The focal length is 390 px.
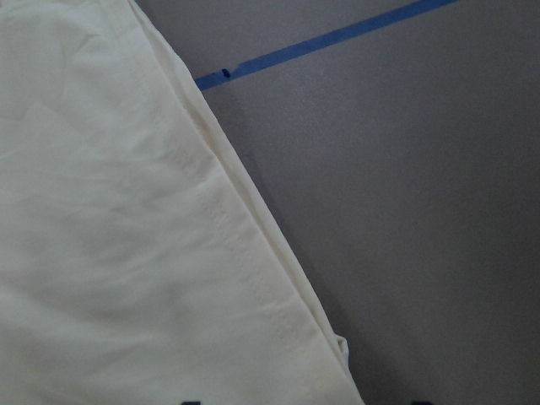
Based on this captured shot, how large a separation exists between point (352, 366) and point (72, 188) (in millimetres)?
180

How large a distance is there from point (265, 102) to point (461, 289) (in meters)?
0.153

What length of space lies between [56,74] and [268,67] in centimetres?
14.2

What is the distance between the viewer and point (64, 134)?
240 millimetres

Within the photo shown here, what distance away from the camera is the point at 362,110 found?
237 millimetres

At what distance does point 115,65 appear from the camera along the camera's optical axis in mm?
259

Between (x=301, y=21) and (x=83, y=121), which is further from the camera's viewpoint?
(x=301, y=21)

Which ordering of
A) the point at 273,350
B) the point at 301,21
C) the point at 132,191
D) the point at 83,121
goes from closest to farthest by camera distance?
the point at 273,350 → the point at 132,191 → the point at 83,121 → the point at 301,21

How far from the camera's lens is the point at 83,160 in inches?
9.11

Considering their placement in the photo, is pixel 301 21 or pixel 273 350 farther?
pixel 301 21

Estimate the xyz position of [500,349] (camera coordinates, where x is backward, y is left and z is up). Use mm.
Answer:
(-185, -109, -71)

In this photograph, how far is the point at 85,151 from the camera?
0.767 feet

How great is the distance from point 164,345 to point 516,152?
21.7 cm

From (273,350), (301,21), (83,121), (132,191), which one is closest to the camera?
(273,350)

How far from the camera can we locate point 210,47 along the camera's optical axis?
26.2 centimetres

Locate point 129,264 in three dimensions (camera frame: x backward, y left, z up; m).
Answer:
(-0.204, 0.074, -0.033)

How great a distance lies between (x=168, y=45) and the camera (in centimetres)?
25.9

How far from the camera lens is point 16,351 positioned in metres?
0.193

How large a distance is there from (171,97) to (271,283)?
12.4cm

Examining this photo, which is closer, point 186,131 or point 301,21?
point 186,131

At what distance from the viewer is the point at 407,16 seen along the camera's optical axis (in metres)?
0.260

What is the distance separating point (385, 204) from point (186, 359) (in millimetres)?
130

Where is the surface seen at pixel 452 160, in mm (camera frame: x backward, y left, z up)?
(-222, -103, 23)
